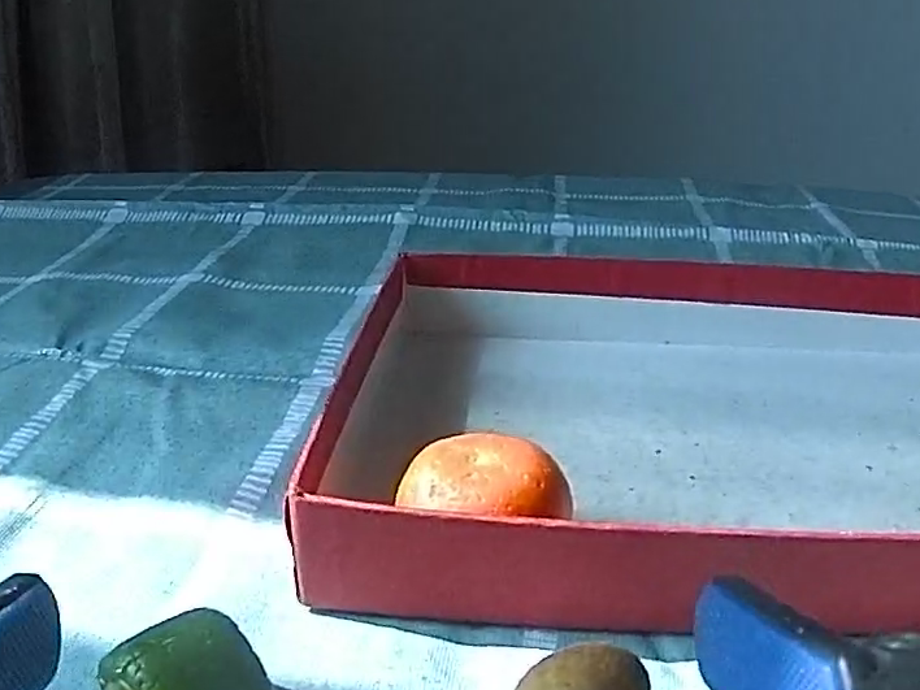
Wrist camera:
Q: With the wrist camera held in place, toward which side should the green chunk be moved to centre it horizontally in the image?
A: right
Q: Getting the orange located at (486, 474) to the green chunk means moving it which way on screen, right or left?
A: left
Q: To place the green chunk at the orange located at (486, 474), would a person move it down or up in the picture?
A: up
